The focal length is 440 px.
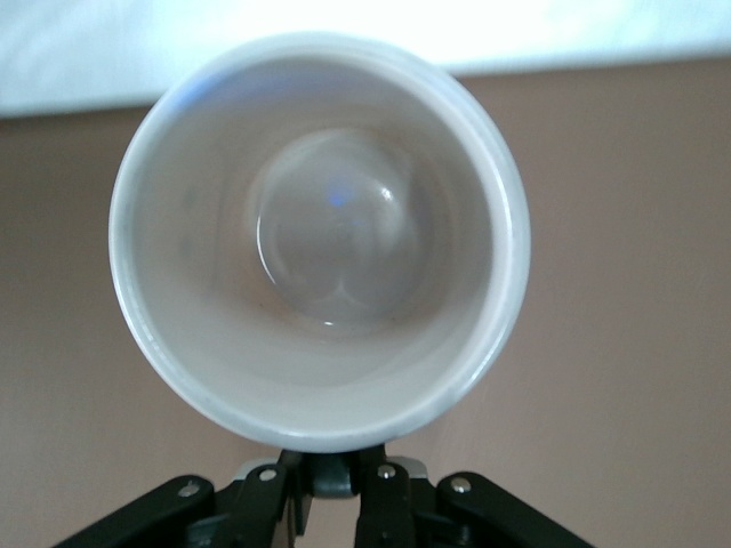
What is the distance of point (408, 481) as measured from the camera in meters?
0.12

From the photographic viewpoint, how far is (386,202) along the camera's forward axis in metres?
0.18

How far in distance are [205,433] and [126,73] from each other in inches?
6.85

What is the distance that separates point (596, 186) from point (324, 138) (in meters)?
0.13

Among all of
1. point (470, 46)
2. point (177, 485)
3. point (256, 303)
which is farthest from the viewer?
point (470, 46)

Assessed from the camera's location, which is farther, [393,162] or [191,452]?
[191,452]

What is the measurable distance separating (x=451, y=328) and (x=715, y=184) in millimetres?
162

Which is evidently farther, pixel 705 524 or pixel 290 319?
pixel 705 524

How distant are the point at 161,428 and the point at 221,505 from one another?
118 mm

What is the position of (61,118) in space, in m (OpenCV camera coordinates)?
(-0.146, -0.075, 0.208)

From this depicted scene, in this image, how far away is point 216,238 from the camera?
0.15 meters

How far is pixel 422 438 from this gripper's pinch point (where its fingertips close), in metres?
0.06

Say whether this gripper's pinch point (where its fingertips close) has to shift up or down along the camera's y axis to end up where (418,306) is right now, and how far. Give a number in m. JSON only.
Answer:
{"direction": "up", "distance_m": 0.047}

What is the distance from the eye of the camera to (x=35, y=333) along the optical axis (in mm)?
209

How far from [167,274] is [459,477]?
9.4 cm

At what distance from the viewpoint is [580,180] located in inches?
8.16

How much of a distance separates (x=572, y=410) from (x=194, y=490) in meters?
0.17

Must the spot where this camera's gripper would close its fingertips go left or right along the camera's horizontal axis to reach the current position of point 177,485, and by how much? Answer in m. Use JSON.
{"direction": "left", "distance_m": 0.037}

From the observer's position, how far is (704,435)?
0.685 feet

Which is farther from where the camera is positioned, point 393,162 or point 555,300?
point 555,300

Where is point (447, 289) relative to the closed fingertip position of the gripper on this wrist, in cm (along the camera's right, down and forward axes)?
(4.2, -5.4, 1.3)

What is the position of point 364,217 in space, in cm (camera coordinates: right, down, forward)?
(-0.1, -2.4, 18.0)

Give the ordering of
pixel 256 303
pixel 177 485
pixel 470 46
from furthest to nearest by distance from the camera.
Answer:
pixel 470 46, pixel 256 303, pixel 177 485

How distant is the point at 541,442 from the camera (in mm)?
209

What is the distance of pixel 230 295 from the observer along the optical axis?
0.15 m

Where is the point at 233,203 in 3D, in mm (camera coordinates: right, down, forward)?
(-49, -26, 162)

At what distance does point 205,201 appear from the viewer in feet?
0.47
